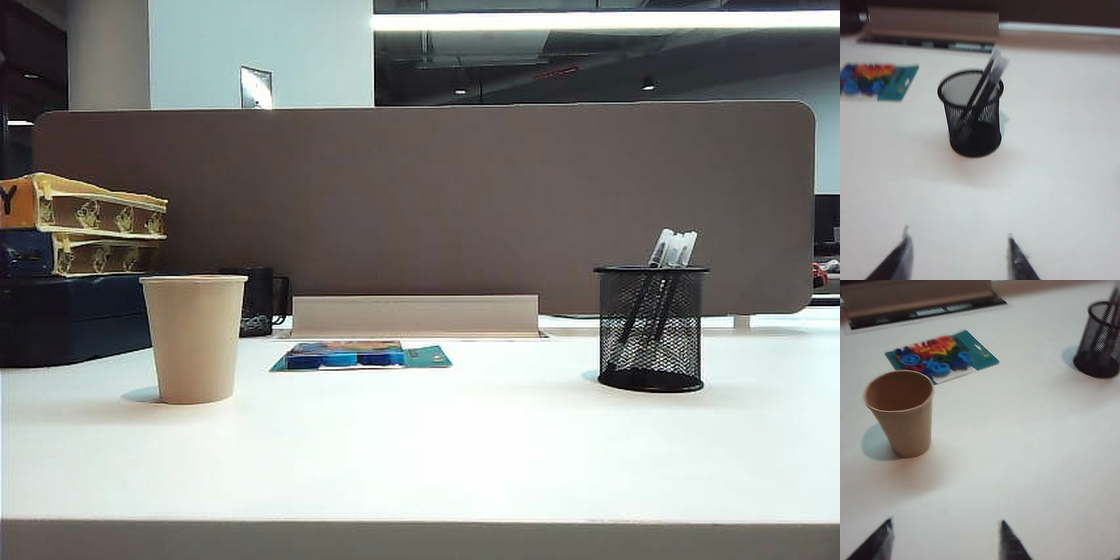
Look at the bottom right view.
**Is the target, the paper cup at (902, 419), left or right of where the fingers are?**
Going by the photo, left.

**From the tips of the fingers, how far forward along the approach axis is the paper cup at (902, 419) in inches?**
7.4 inches.

